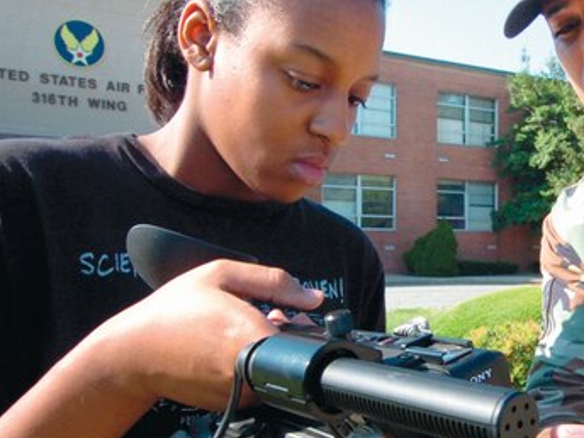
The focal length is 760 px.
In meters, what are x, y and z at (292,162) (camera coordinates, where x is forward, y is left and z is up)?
(1.59, -0.01, 0.12)

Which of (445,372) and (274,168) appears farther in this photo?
(274,168)

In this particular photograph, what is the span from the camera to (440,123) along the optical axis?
92.1 feet

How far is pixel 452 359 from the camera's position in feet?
3.03

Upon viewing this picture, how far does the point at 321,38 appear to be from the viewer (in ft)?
4.98

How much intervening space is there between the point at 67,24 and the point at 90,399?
24055 mm

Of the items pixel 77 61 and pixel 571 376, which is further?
pixel 77 61

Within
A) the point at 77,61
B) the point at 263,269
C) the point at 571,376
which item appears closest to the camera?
the point at 263,269

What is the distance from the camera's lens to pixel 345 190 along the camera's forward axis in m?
26.7

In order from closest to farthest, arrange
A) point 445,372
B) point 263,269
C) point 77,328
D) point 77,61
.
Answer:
point 445,372
point 263,269
point 77,328
point 77,61

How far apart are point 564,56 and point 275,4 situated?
842 millimetres

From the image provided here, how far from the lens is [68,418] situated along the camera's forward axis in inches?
45.5

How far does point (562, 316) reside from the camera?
6.40ft

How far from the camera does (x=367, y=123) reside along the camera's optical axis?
87.7ft

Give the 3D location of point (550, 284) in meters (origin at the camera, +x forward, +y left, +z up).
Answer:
(2.11, -0.75, -0.19)

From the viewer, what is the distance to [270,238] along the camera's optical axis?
1.77 m

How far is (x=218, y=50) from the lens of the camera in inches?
64.0

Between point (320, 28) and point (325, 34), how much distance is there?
0.02m

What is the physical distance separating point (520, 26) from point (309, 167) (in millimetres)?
861

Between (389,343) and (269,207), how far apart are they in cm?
78

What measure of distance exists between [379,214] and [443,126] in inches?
173

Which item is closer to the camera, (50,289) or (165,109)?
(50,289)

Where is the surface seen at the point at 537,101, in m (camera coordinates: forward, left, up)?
(27.42, -9.16, 4.46)
